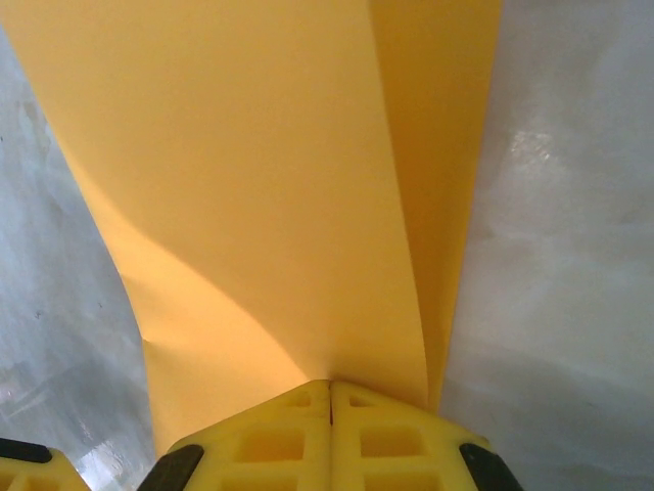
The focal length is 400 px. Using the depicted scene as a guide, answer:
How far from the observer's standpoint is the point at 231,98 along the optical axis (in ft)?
0.272

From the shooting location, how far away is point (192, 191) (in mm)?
99

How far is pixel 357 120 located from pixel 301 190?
0.018 m

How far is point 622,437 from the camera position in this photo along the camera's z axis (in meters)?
0.061

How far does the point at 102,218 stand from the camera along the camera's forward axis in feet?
0.424

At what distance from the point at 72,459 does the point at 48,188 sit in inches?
6.13

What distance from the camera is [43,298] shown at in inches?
7.40

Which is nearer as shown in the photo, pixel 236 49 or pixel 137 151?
pixel 236 49

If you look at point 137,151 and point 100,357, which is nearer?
point 137,151

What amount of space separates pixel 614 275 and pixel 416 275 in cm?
2.9

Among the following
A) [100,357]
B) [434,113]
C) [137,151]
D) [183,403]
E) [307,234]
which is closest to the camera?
[434,113]

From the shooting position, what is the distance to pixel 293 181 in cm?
8.1

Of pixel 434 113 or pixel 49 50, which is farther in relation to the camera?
pixel 49 50

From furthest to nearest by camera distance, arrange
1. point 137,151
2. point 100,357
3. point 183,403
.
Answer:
point 100,357, point 183,403, point 137,151

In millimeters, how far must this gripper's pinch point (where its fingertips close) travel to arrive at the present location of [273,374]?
17

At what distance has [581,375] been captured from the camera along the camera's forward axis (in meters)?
0.062

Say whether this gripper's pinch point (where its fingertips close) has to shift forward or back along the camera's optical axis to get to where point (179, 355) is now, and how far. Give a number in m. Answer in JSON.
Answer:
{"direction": "forward", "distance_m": 0.032}

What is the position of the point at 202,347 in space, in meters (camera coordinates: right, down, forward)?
(-0.036, 0.028, 0.117)

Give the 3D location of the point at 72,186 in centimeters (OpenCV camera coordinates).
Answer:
(-9.3, -2.3, 14.4)

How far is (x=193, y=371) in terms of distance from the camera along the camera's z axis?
4.85 inches

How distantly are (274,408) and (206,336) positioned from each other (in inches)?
1.78

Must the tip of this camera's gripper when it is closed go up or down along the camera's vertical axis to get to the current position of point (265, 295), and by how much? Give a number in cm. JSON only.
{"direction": "up", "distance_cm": 2.5}

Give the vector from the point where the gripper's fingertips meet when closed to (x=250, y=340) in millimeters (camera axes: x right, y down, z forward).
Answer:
(-20, -12, 10)

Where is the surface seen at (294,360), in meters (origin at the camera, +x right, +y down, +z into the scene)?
(-0.008, 0.026, 0.096)

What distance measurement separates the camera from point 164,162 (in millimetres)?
102
